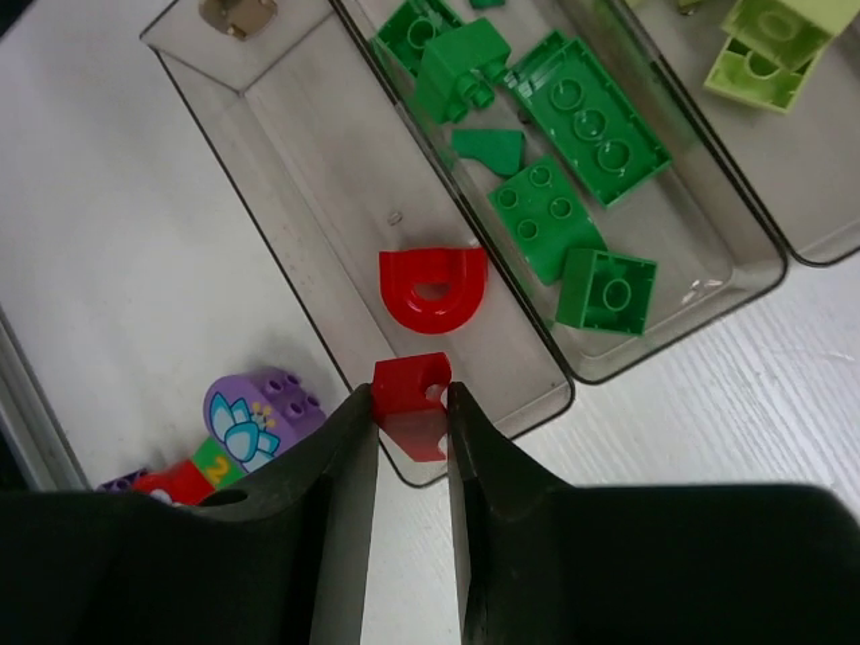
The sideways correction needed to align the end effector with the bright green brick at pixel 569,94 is 6cm to the right.
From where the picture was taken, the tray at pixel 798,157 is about 21cm away.
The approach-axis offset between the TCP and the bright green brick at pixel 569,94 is 13cm.
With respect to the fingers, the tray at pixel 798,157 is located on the right.
